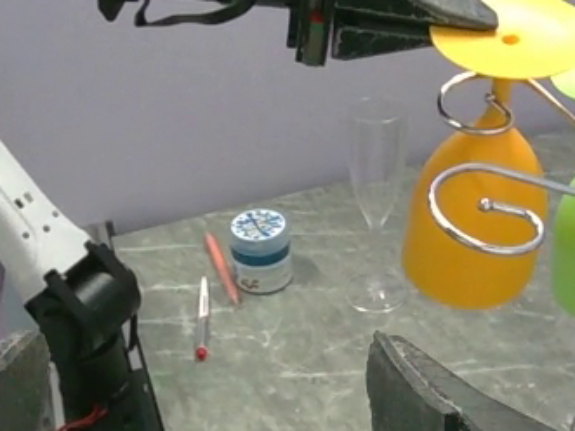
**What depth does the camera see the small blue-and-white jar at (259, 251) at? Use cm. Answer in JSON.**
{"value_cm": 78.6}

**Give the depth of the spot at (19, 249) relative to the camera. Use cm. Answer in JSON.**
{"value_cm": 59.2}

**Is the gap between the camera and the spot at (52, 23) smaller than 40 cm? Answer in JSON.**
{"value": false}

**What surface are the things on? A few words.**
A grey-green, marble-look tabletop

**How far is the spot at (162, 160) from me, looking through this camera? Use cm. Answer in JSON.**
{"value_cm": 91.8}

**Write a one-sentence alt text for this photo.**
A robot's gripper hovers near a clear flute, a small round jar, two pen-like items and hanging orange objects with metal hooks.

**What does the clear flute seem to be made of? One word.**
Glass

